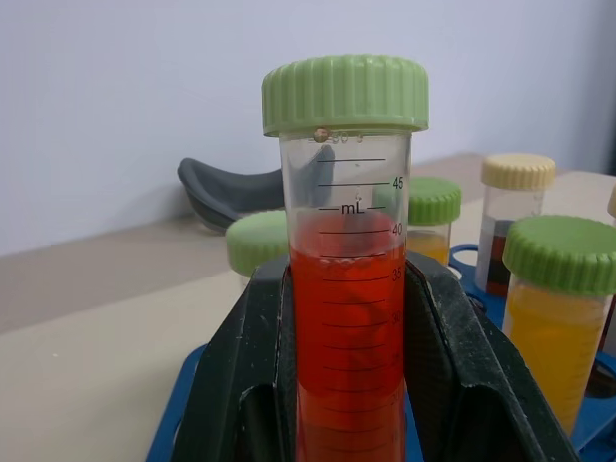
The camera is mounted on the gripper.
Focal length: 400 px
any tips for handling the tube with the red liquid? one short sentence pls Keep it upright and grip it gently but firmly so it doesn't slip or spill.
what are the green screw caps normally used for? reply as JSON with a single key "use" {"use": "sealing the tubes so the contents don't spill or get contaminated"}
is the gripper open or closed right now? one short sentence The gripper is closed around a tube.
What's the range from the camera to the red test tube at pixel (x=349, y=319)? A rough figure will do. roughly 8 cm
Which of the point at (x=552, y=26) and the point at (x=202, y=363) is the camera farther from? the point at (x=552, y=26)
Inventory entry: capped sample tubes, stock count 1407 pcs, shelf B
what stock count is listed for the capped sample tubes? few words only 1407 pcs
